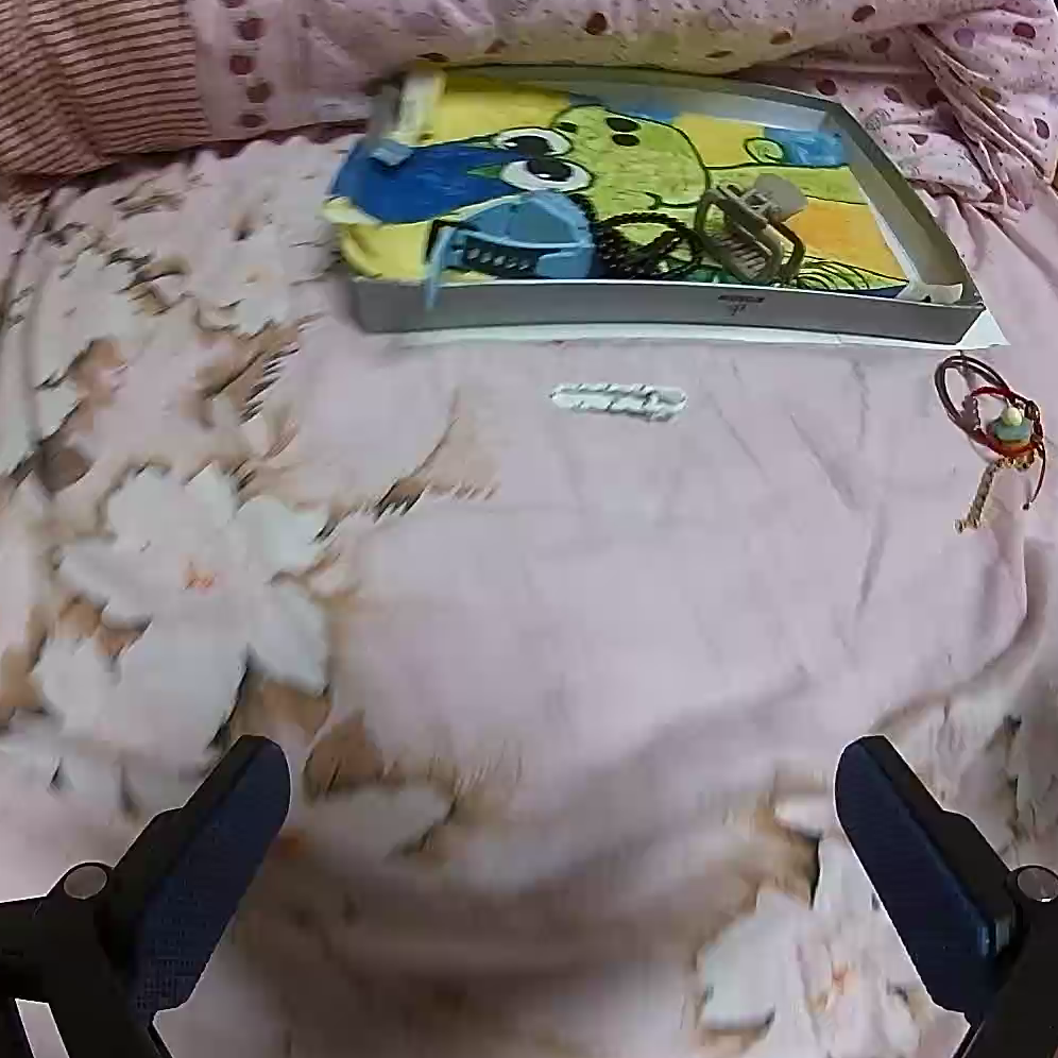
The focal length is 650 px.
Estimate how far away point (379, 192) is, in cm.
31.8
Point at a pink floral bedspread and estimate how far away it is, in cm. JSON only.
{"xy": [607, 606], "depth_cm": 22.5}
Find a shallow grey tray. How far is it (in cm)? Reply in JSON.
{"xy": [660, 308], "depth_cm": 28.8}
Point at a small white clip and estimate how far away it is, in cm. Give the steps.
Pixel: (619, 400)
Endpoints: (549, 391), (685, 406)
Apparent size = √((685 − 549)² + (406 − 391)²) = 137 px
Real size ≈ 5.9 cm
Distance from the camera = focal length × real size / apparent size = 650 × 5.9 / 137 = 28.0 cm
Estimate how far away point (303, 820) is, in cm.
17.0
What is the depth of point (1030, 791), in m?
0.20
